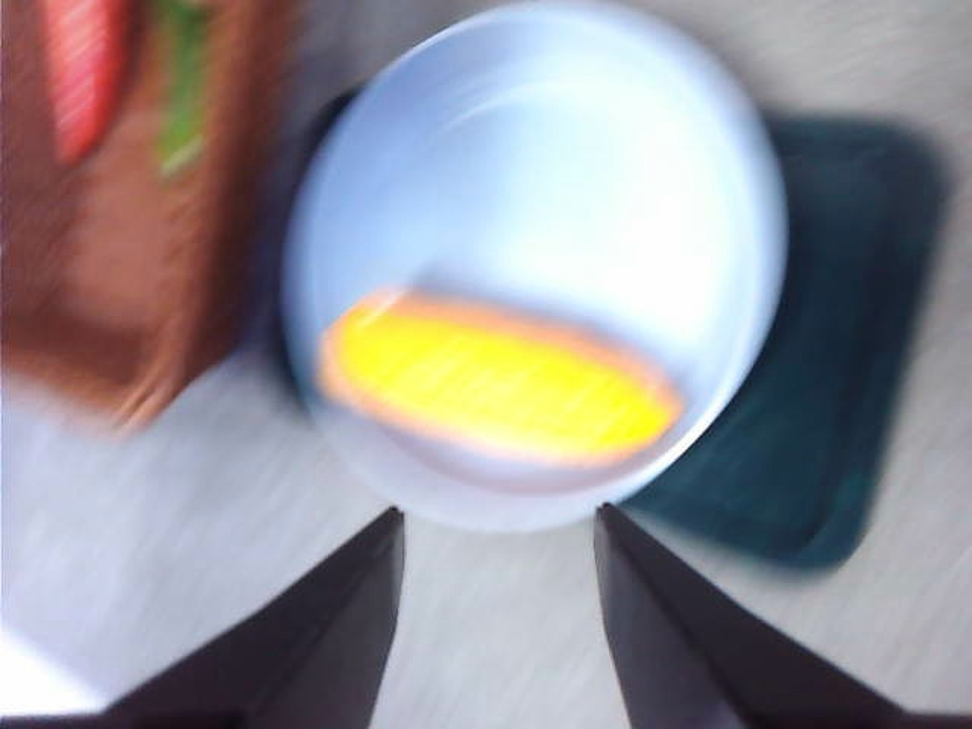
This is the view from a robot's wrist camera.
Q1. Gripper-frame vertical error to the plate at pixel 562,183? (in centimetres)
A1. The TCP, moving up or down in the gripper's own frame to center on the plate at pixel 562,183, needs to go 3.9 centimetres up.

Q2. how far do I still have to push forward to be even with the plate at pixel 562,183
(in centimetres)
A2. The forward offset of the plate at pixel 562,183 from the gripper's fingertips along the approach axis is 18.2 centimetres.

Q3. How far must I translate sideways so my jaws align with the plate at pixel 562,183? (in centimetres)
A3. Measured sideways from the fingers, the position of the plate at pixel 562,183 is 2.6 centimetres right.

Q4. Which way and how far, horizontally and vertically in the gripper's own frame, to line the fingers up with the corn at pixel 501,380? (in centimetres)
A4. To center the corn at pixel 501,380 on the tool axis, the gripper moves 0.1 centimetres right and 2.2 centimetres down.

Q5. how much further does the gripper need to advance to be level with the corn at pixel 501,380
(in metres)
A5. The forward distance from the fingertips along the gripper's axis to the corn at pixel 501,380 is 0.121 metres.

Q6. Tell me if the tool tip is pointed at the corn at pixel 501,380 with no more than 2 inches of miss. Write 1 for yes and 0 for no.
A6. 1

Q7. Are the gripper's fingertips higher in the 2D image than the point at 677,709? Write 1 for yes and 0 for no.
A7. 1.

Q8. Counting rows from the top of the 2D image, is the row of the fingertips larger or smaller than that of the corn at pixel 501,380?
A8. The row number is larger for the fingertips.

